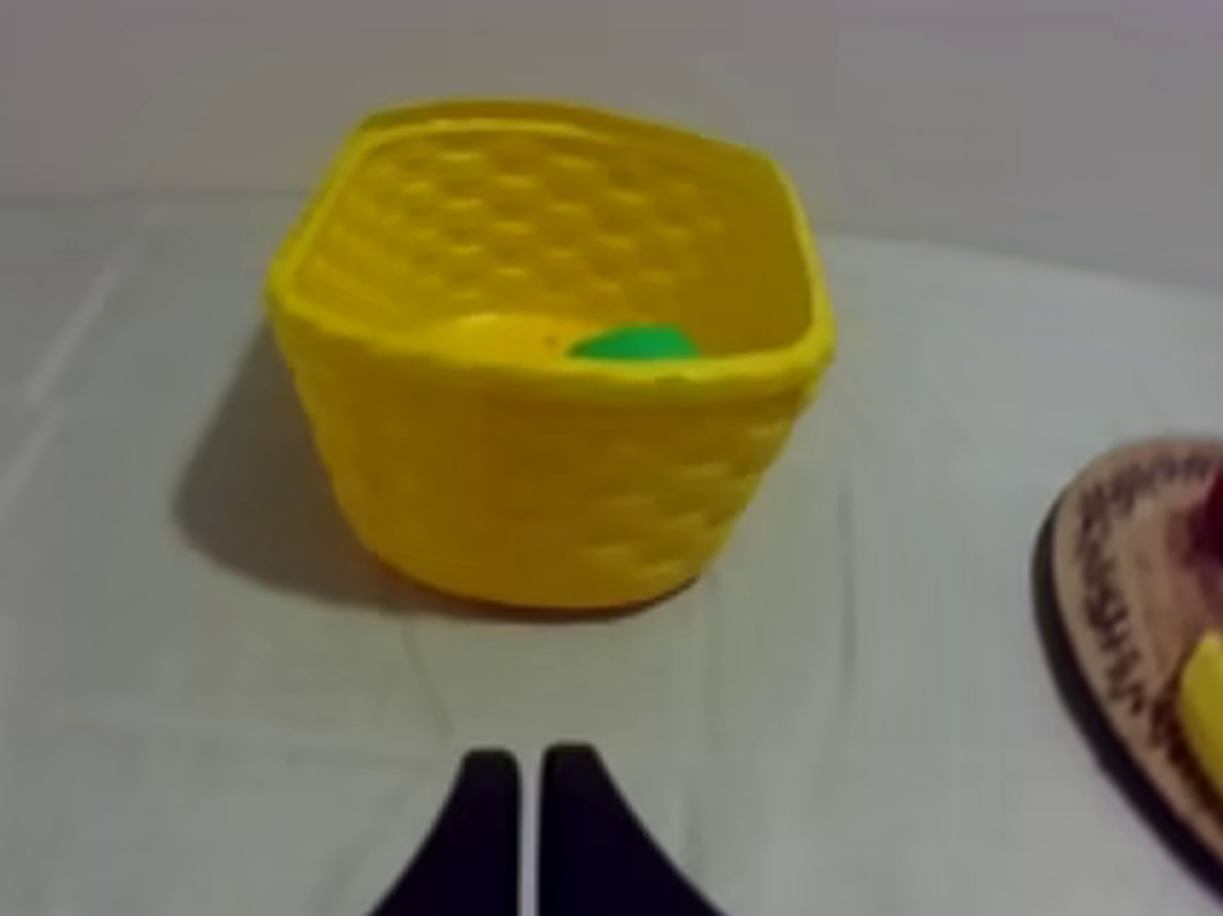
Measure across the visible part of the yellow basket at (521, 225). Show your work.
Real size ≈ 17.7 cm
Edge pixels: (272, 291), (794, 416)
Apparent size = √((794 - 272)² + (416 - 291)²) = 537 px
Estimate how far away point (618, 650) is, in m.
0.403
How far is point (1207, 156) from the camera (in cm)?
63.2
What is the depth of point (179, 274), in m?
0.606
